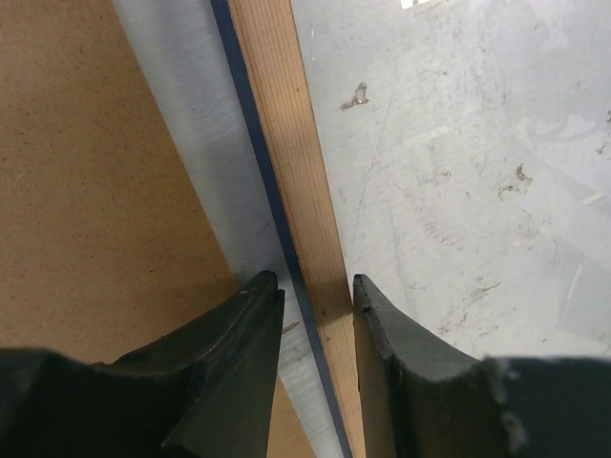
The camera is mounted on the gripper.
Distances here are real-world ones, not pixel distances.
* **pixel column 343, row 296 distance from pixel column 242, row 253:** 41 millimetres
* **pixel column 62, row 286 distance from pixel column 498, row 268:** 188 millimetres
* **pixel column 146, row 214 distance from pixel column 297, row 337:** 80 millimetres
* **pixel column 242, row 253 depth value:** 143 millimetres
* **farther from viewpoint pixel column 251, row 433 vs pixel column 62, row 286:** pixel column 62, row 286
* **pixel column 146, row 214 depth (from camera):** 122 millimetres
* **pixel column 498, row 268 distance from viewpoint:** 205 millimetres
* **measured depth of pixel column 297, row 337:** 169 millimetres
